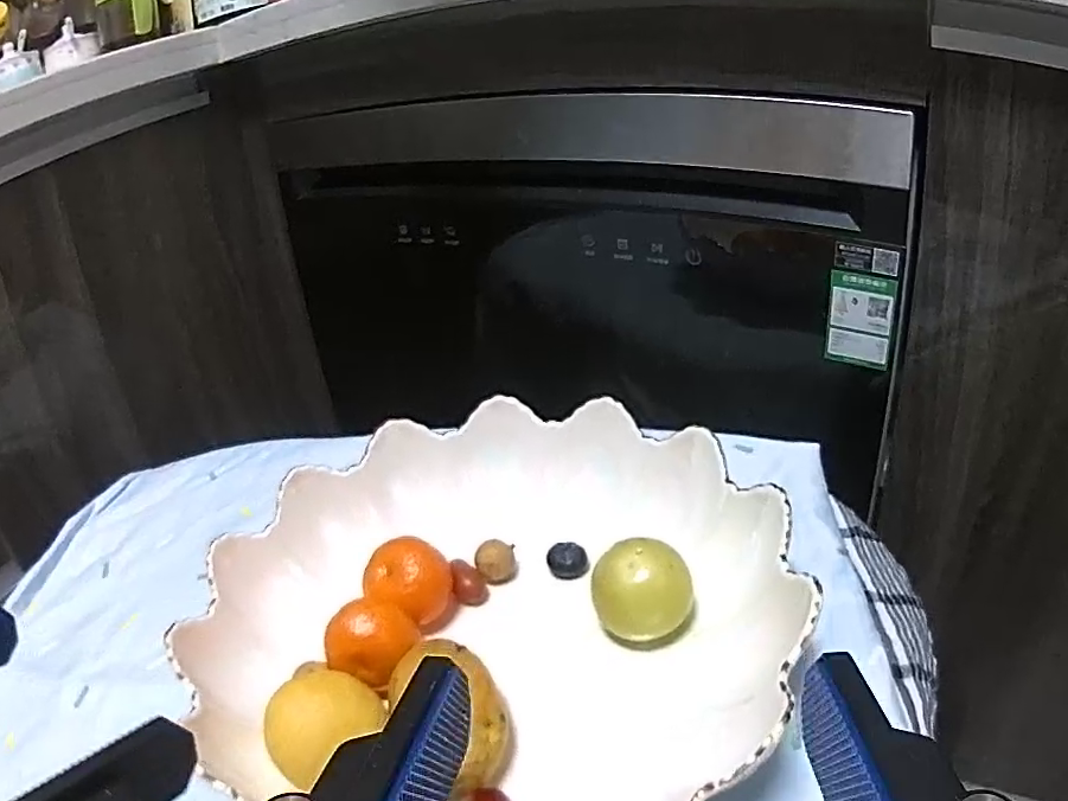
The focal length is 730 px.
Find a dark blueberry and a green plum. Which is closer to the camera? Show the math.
Dark blueberry: at (567, 562), depth ≈ 37.8 cm
Green plum: at (639, 583), depth ≈ 32.3 cm
Compare the depths: 32.3 < 37.8
Closer: green plum
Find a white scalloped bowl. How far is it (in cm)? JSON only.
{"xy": [626, 738], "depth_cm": 30.0}
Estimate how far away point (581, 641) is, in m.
0.347
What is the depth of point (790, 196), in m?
0.432
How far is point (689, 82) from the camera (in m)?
0.417
